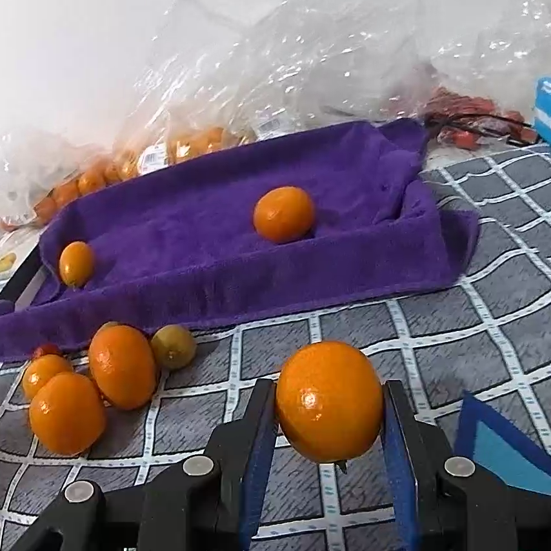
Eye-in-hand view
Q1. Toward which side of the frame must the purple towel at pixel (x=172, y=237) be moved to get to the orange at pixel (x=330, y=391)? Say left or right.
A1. right

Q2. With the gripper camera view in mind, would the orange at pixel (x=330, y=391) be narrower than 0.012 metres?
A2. nope

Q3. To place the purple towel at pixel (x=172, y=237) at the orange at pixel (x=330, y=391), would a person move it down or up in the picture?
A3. down

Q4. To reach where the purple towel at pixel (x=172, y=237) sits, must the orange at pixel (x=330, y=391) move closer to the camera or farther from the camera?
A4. farther

